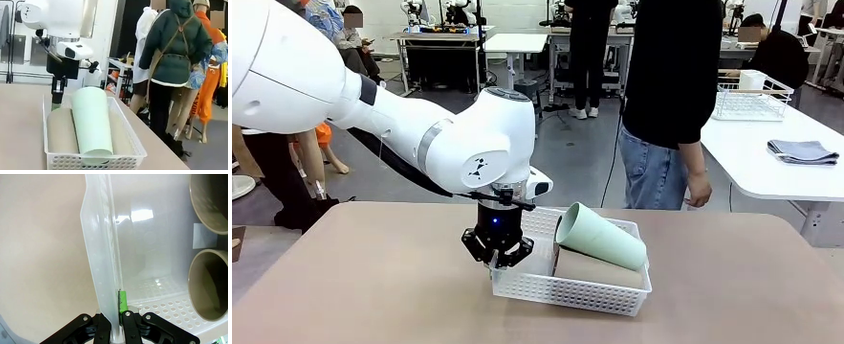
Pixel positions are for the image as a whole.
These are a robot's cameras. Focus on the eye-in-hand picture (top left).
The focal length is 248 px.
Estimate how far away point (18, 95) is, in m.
0.982
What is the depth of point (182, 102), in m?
2.341
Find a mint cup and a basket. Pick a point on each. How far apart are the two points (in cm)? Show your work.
Mint cup: at (91, 121), depth ≈ 50.8 cm
Basket: at (93, 164), depth ≈ 49.3 cm
Gap in the image plane ≈ 8.6 cm
Depth gap = 50.8 − 49.3 = 1.5 cm
Straight-line distance = √(gap in the image plane² + depth gap²) = √(8.6² + 1.5²) = 8.7 cm
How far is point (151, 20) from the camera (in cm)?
208.1
